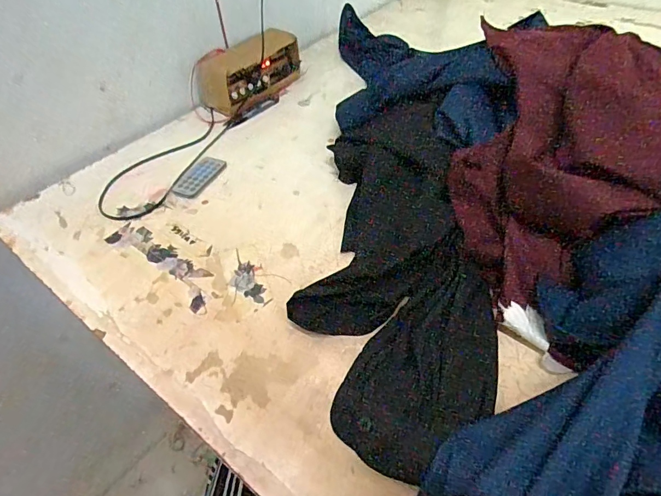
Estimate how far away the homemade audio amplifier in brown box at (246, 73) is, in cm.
75.0
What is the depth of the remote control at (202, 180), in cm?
61.4
